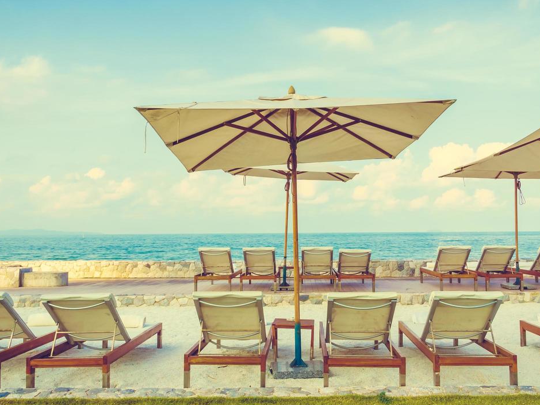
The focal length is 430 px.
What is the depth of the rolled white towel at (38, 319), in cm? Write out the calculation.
Edges: (25, 321), (54, 320)
Physical size: about 31.5 cm
Size in pixels = sqrt((54 - 25)^2 + (321 - 320)^2) = 29 px
Depth = focal length * physical size / size in pixels = 430 * 31.5 / 29 = 467.1 cm
